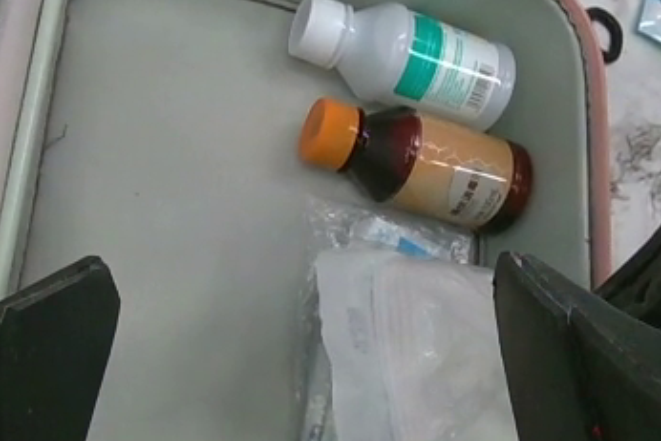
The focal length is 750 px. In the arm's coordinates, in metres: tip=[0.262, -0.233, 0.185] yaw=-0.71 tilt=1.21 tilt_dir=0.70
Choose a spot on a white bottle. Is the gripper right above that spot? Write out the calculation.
White bottle: at (409, 58)
Spot straight below the gripper: (151, 339)
Gap right in the picture ≈ 0.093 m
Gap up in the picture ≈ 0.118 m
Picture right, in the arm's axes = (cos(yaw), sin(yaw)) = (cos(-0.71), sin(-0.71)) = (0.758, -0.652)
Picture up, in the arm's axes = (-sin(yaw), cos(yaw)) = (0.652, 0.758)
Move = gap right × picture right + gap up × picture up = 0.093 × (0.758, -0.652) + 0.118 × (0.652, 0.758) = (0.147, 0.029) m
New position = tip + move = (0.262, -0.233) + (0.147, 0.029) = (0.409, -0.204) m
Distance to move = √(0.147² + 0.029²) = 0.150 m
Lined up (within 0.02 m)? 0.150 ≥ 0.02, so no
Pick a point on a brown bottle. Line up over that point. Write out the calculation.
Brown bottle: at (419, 163)
Spot straight below the gripper: (151, 339)
Gap right in the picture ≈ 0.098 m
Gap up in the picture ≈ 0.072 m
Picture right, in the arm's axes = (cos(yaw), sin(yaw)) = (cos(-0.71), sin(-0.71)) = (0.758, -0.652)
Picture up, in the arm's axes = (-sin(yaw), cos(yaw)) = (0.652, 0.758)
Move = gap right × picture right + gap up × picture up = 0.098 × (0.758, -0.652) + 0.072 × (0.652, 0.758) = (0.121, -0.009) m
New position = tip + move = (0.262, -0.233) + (0.121, -0.009) = (0.383, -0.242) m
Distance to move = √(0.121² + (-0.009)²) = 0.121 m
Lined up to begin with (within 0.02 m)? 0.121 ≥ 0.02, so no
